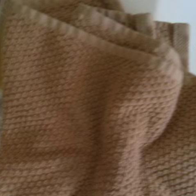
Query: Can you tell how far point <68, 125> is from the camera? Answer in centimeters.
Result: Roughly 21.3 centimetres.
Query: Estimate the distance between the camera and point <20, 149>. Answer in centimeters.
Result: Roughly 20.9 centimetres.
Query: Depth reading at point <14, 53>? Answer in centimeters.
Result: Roughly 21.2 centimetres.
Query: What's the depth to point <37, 146>? Answer in centimeters.
Result: Roughly 20.9 centimetres.
Query: Kindly provide the distance between point <49, 81> and point <68, 125>. Answer in centimeters.
Result: Roughly 4.1 centimetres.
Query: How far away from the viewer does point <24, 83> sit? Answer in centimeters.
Result: Roughly 21.2 centimetres.
Query: Tell me the distance between the camera and point <19, 74>. Answer in centimeters.
Result: Roughly 21.2 centimetres.
Query: From this vantage point, how far off is point <49, 81>? Answer in centimeters.
Result: Roughly 21.3 centimetres.
